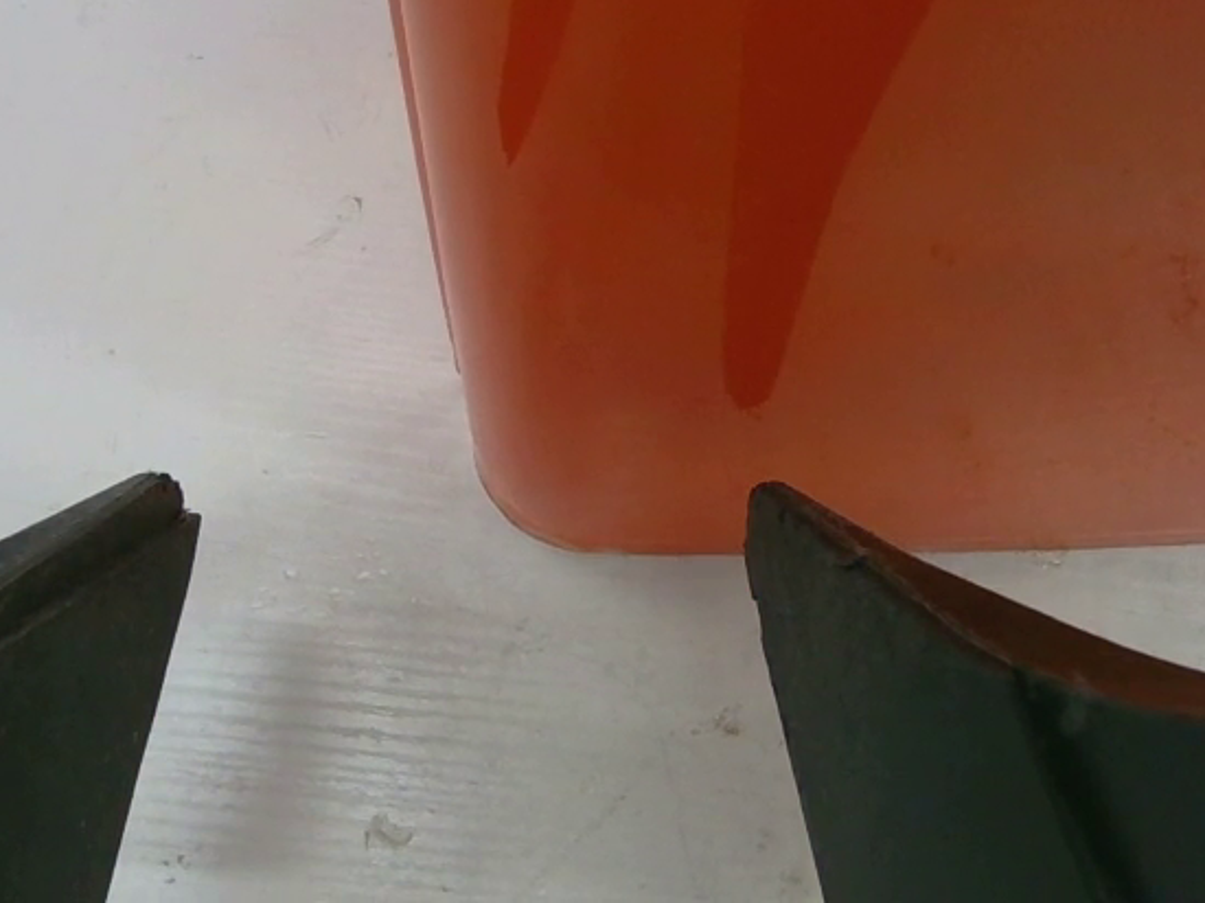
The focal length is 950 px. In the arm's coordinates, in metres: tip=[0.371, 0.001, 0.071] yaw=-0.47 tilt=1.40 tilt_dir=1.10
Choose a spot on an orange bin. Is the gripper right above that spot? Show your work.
Orange bin: pixel (921, 152)
Going straight down, the gripper lands at: (466, 611)
Offset right in the picture ≈ 0.052 m
Offset up in the picture ≈ 0.017 m
Picture right, in the arm's axes = (cos(yaw), sin(yaw)) = (cos(-0.47), sin(-0.47)) = (0.892, -0.453)
Picture up, in the arm's axes = (-sin(yaw), cos(yaw)) = (0.453, 0.892)
Move = offset right × picture right + offset up × picture up = 0.052 × (0.892, -0.453) + 0.017 × (0.453, 0.892) = (0.054, -0.008) m
Target = tip + move = (0.371, 0.001) + (0.054, -0.008) = (0.425, -0.007) m
Distance to move = √(0.054² + (-0.008)²) = 0.055 m
Lined up (within 0.02 m)? 0.055 ≥ 0.02, so no
